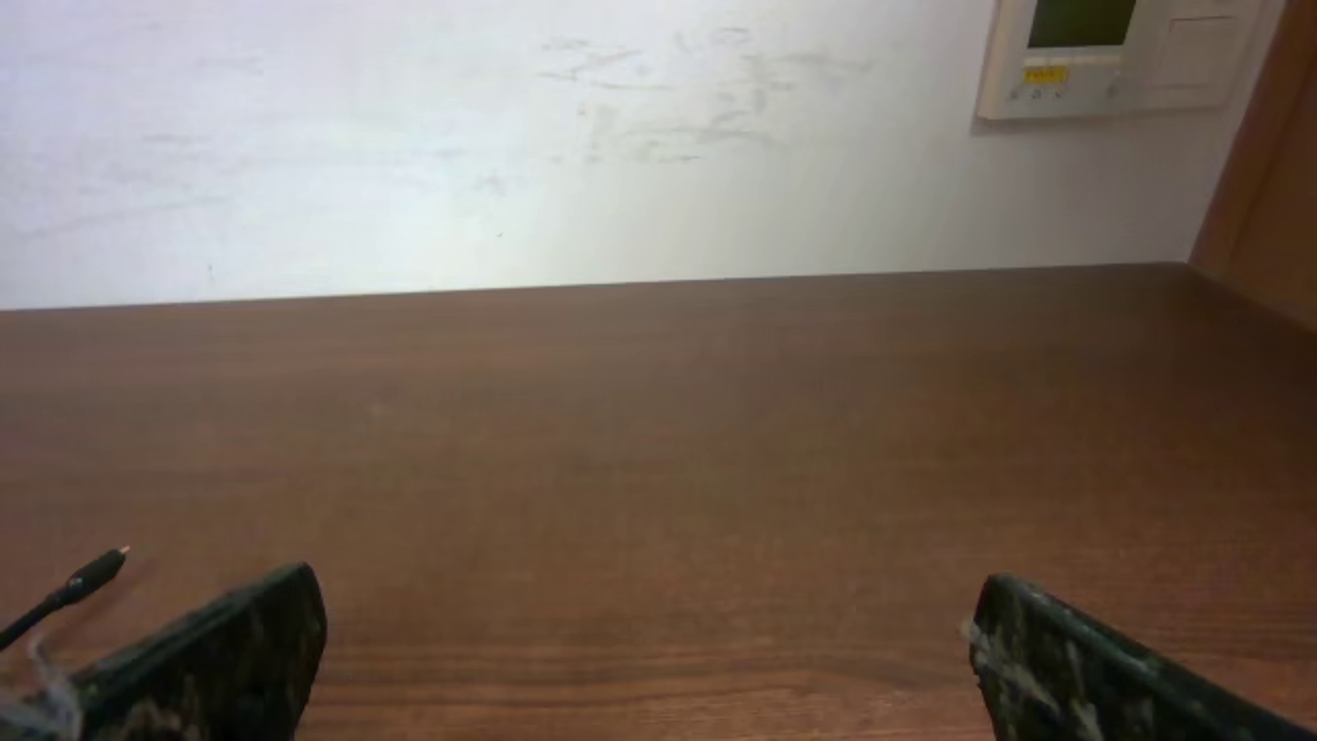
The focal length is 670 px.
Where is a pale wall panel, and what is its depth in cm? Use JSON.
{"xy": [1112, 52], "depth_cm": 54.0}
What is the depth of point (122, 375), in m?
0.502
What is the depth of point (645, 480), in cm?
38.2
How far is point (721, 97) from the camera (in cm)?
55.0
